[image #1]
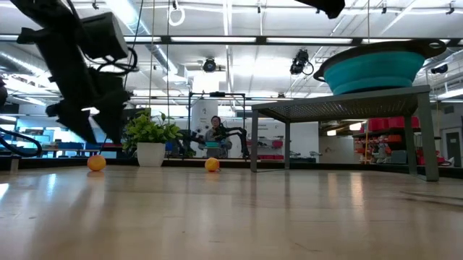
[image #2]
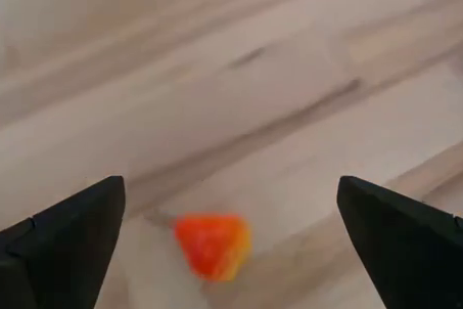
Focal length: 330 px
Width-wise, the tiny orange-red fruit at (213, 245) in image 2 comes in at 3.1 centimetres.
